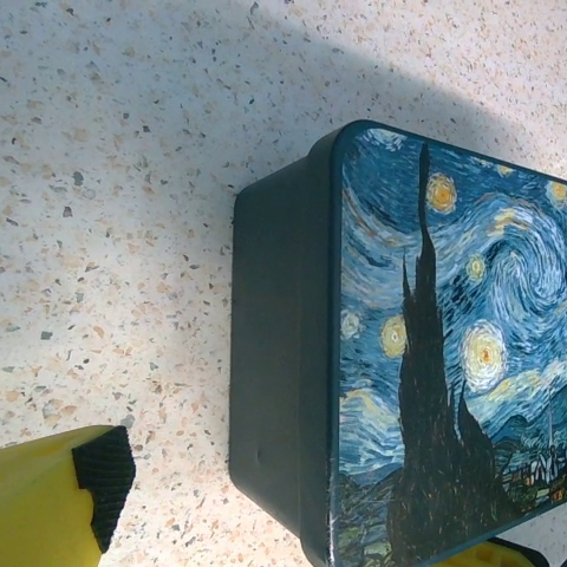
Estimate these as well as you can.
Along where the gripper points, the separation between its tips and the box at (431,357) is 4.6 cm.
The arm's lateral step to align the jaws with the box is 2.3 cm right.
